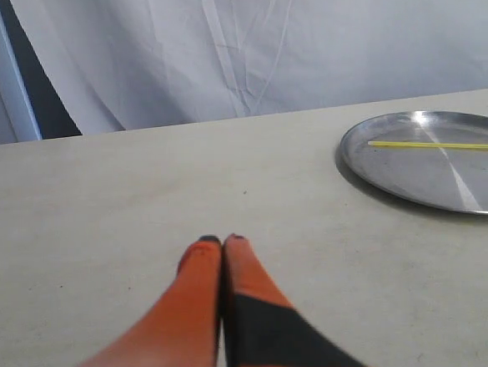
The plate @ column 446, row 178 lies ahead of the gripper tips, along the gripper axis, by 0.336 meters.
Seen from the wrist camera, the plate is offset from the fingertips by 0.259 meters to the right.
